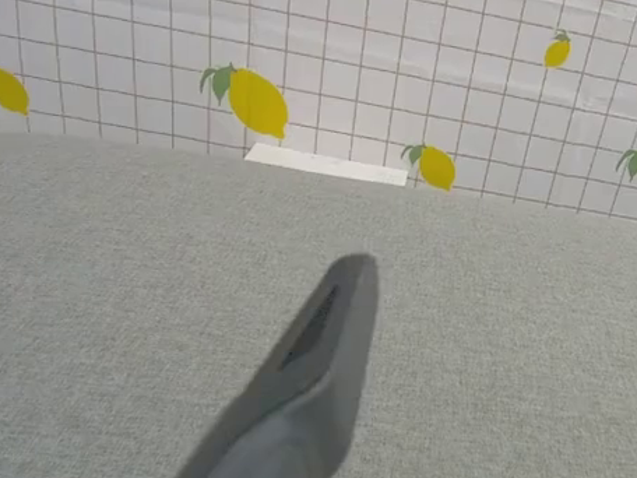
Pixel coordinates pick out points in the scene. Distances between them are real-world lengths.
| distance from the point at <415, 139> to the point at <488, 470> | 773mm |
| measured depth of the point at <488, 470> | 258mm |
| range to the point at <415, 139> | 992mm |
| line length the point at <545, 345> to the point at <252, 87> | 755mm |
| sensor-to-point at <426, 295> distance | 356mm |
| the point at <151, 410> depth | 282mm |
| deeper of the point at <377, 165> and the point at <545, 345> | the point at <377, 165> |
